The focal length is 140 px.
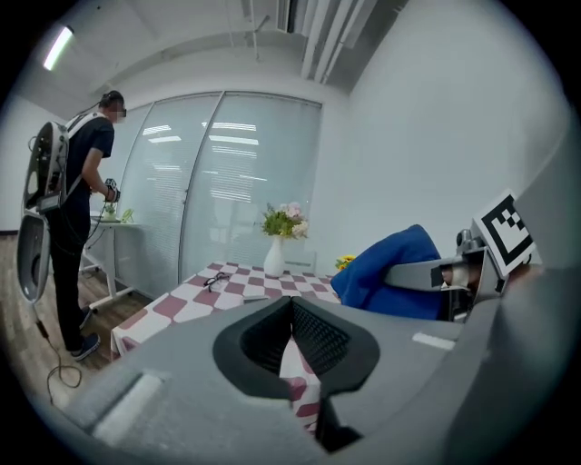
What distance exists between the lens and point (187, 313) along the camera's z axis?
9.78 inches

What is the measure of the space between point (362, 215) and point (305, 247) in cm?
50.8

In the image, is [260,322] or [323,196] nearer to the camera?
[260,322]

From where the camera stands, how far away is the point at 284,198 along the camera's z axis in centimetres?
113.0

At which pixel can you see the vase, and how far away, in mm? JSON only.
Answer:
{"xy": [273, 258], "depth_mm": 618}

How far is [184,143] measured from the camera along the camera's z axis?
39.91 inches

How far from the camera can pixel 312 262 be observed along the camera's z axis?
111.5cm

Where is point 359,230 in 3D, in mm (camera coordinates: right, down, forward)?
(450, -4, 833)

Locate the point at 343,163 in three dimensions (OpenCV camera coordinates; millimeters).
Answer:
(493, -623, 1153)

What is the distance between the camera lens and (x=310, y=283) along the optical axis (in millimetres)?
613

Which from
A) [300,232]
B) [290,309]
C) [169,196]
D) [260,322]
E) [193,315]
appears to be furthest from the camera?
[169,196]

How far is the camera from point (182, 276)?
3.465 ft

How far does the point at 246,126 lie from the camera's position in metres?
1.087

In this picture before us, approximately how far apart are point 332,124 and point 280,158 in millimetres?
672

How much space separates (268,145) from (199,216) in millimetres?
876

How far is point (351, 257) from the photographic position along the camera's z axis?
61.5cm

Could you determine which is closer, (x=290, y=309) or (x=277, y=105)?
(x=290, y=309)

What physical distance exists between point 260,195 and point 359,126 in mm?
1054
